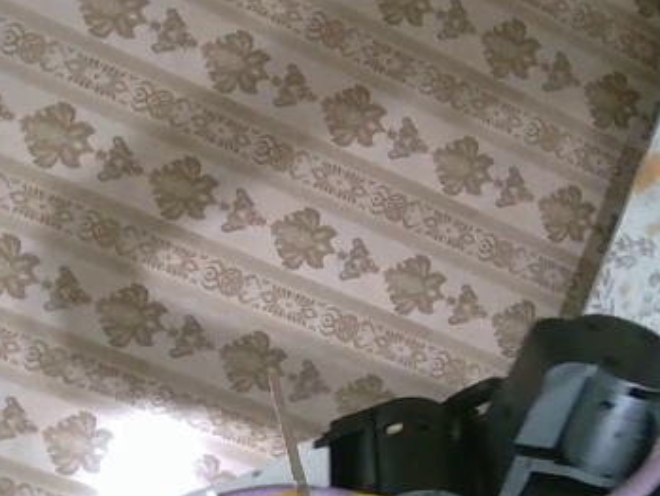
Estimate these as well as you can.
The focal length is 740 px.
The camera's distance to the spot at pixel x=133, y=106 is greater than its distance to the spot at pixel x=498, y=417 by thirty-nine centimetres.
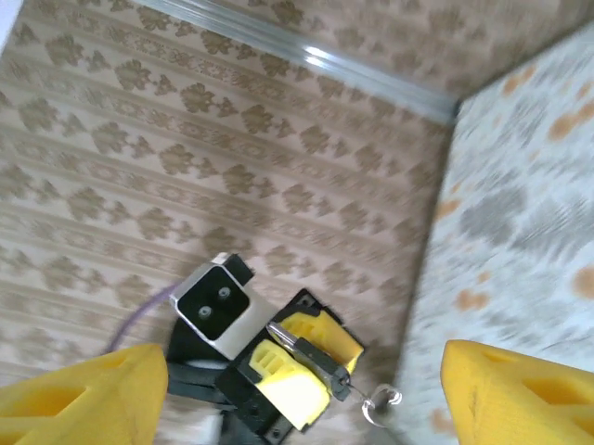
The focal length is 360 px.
The camera's distance to the spot at pixel x=124, y=19 is greater than its distance to the spot at pixel x=527, y=132 by sixteen centimetres.
